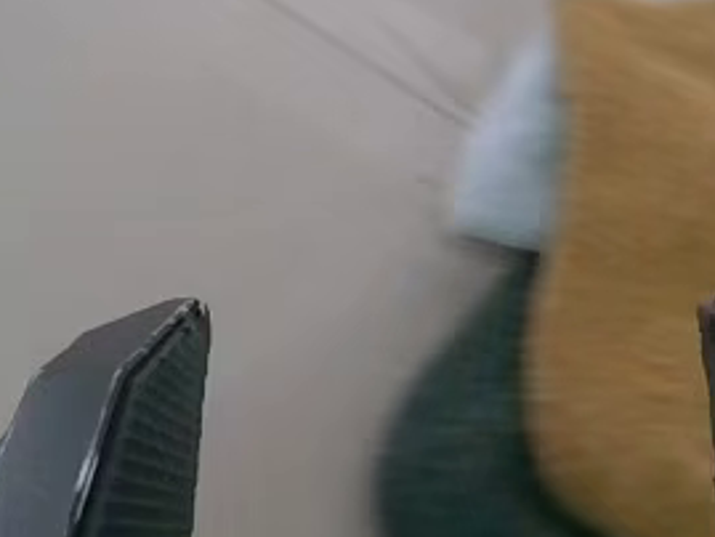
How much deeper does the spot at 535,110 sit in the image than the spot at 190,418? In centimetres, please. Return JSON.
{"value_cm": 12.0}
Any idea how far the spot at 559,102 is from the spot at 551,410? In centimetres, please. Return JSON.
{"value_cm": 7.5}
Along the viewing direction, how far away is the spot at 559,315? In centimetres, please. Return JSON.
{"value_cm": 17.9}
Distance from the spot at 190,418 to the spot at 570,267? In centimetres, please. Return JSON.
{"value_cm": 10.5}
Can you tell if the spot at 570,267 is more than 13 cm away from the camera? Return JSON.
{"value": true}
